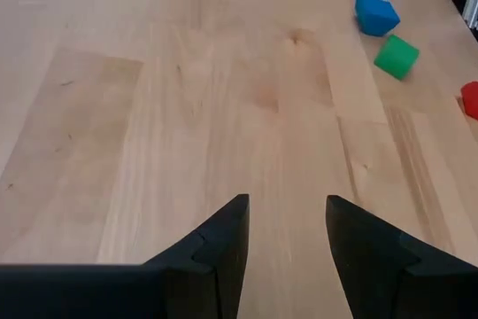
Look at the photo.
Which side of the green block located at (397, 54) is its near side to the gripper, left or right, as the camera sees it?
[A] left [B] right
A
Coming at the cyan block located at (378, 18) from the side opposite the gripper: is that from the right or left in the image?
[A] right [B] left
A
